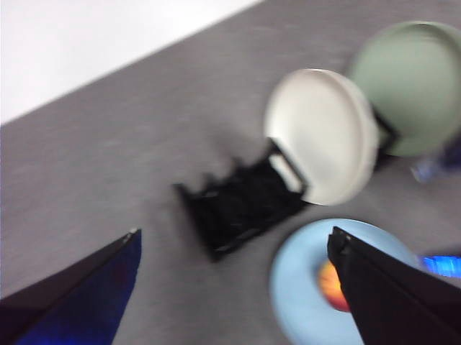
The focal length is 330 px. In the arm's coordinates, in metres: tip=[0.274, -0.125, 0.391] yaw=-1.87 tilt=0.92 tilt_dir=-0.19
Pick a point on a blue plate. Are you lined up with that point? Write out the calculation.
Blue plate: pixel (307, 319)
Spot straight below the gripper: (277, 337)
Gap right in the image ≈ 0.044 m
Gap up in the image ≈ 0.022 m
Image right, in the arm's axes = (cos(yaw), sin(yaw)) = (cos(-1.87), sin(-1.87)) = (-0.295, -0.956)
Image up, in the arm's axes = (-sin(yaw), cos(yaw)) = (0.956, -0.295)
Move = gap right × image right + gap up × image up = 0.044 × (-0.295, -0.956) + 0.022 × (0.956, -0.295) = (0.008, -0.049) m
Goal = tip + move = (0.274, -0.125) + (0.008, -0.049) = (0.282, -0.174) m
Distance to move = √(0.008² + (-0.049)²) = 0.050 m
Lined up (within 0.02 m)? 0.050 ≥ 0.02, so no
